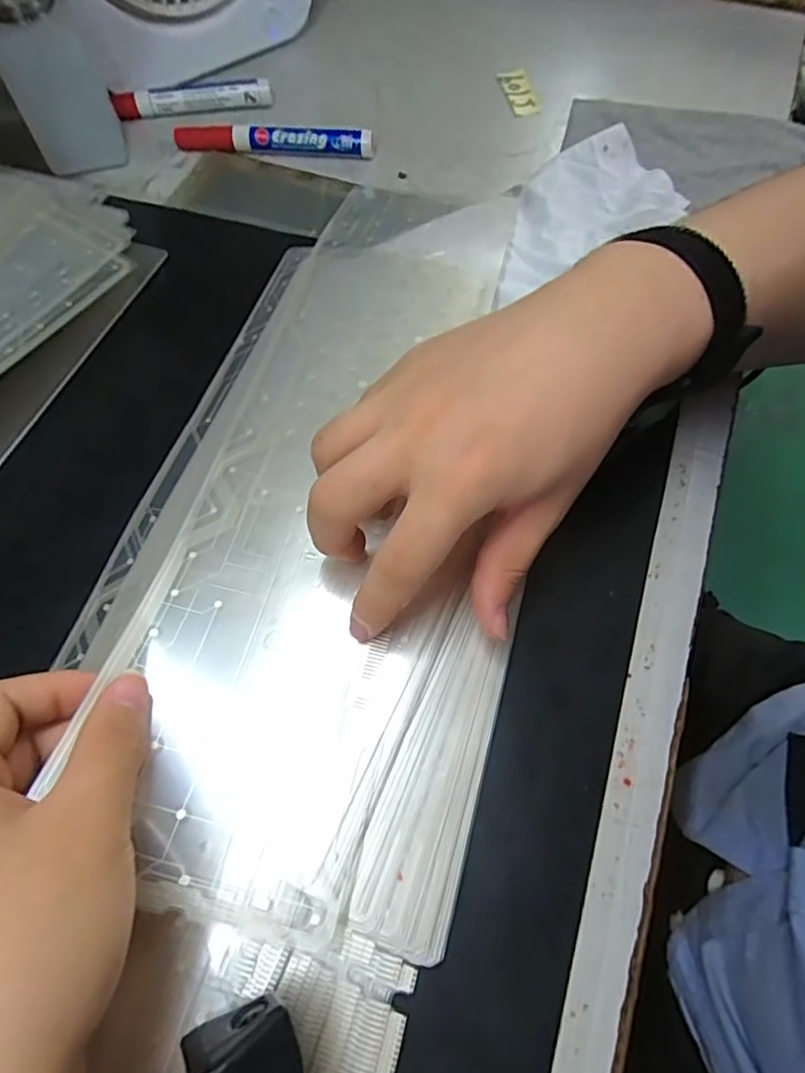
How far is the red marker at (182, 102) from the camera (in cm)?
41.4
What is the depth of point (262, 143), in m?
0.39
